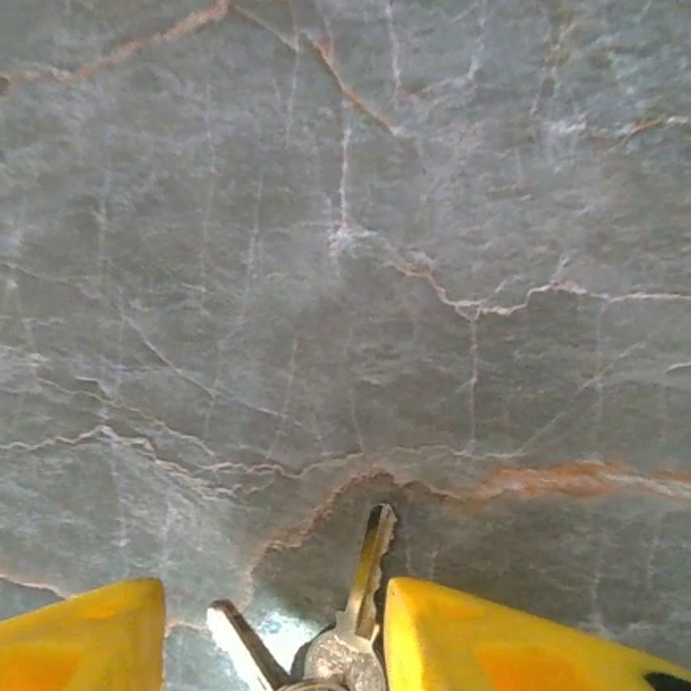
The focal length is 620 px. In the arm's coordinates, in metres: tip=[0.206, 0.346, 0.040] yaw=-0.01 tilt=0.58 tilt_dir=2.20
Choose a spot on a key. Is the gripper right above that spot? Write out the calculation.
Key: at (368, 568)
Spot straight below the gripper: (319, 566)
Error right in the image: about 0.009 m
Error up in the image: about 0.001 m
Image right, in the arm's axes = (cos(yaw), sin(yaw)) = (cos(-0.01), sin(-0.01)) = (1.000, -0.010)
Image up, in the arm's axes = (-sin(yaw), cos(yaw)) = (0.010, 1.000)
Move = error right * image right + error up * image up = 0.009 * (1.000, -0.010) + 0.001 * (0.010, 1.000) = (0.009, 0.001) m
Target = tip + move = (0.206, 0.346) + (0.009, 0.001) = (0.215, 0.347) m
Distance to move = sqrt(0.009^2 + 0.001^2) = 0.009 m
Lined up (within 0.02 m)? 0.009 < 0.02, so yes
